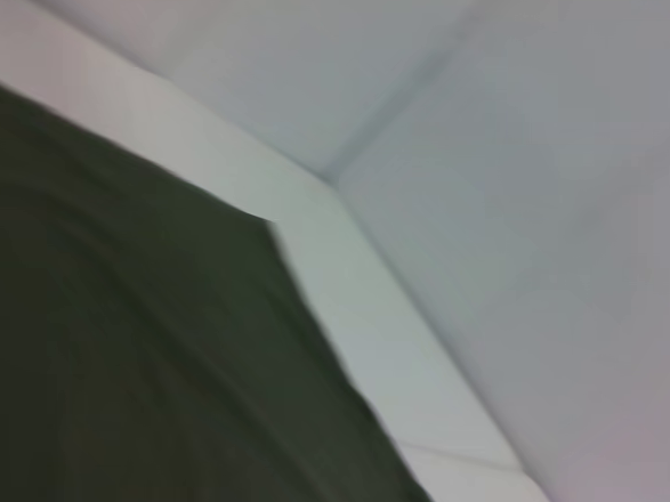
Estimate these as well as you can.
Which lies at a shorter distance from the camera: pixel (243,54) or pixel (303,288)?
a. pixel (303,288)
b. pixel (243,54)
a
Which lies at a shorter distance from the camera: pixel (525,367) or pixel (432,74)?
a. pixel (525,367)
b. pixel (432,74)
a
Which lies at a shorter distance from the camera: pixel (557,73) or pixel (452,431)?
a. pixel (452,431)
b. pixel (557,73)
a
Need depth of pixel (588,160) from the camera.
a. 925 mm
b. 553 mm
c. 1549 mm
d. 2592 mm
a
